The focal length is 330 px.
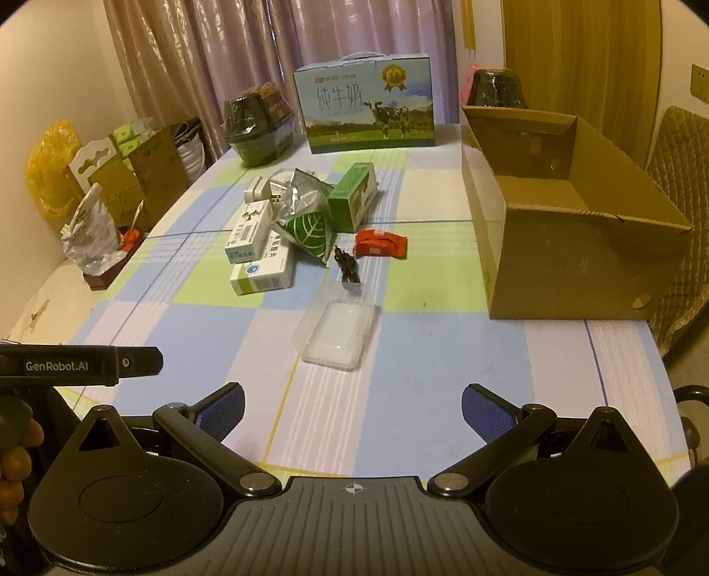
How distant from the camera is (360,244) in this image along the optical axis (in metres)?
0.41

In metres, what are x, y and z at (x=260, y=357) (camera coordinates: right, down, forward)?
(-0.096, 0.051, 0.329)

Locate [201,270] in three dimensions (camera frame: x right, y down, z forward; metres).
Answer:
(-0.227, -0.056, 0.457)

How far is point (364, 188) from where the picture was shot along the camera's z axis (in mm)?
465

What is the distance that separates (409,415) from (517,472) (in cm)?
21.7

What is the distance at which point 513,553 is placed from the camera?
0.120 ft

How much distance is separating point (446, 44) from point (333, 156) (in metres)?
1.05

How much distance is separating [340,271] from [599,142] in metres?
0.43

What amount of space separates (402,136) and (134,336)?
61.5cm

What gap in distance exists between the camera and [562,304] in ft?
0.93

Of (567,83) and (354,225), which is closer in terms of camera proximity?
(354,225)

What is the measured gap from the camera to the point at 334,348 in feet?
1.06

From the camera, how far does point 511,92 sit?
1.553 ft

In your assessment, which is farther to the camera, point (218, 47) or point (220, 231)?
point (218, 47)

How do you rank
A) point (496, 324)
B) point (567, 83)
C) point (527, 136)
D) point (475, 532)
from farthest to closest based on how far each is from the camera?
1. point (567, 83)
2. point (527, 136)
3. point (496, 324)
4. point (475, 532)

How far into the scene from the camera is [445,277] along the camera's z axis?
37.0 centimetres

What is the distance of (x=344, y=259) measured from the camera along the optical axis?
39.6cm

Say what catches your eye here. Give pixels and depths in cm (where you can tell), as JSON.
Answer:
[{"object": "red packet", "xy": [380, 244], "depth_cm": 40.5}, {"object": "brown cardboard box", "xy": [571, 265], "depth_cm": 24.8}, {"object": "black cable", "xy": [348, 268]}, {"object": "milk carton box", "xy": [367, 110], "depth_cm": 59.4}, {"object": "dark pot", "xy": [257, 129], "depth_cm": 61.2}, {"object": "clear plastic case", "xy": [336, 330]}]
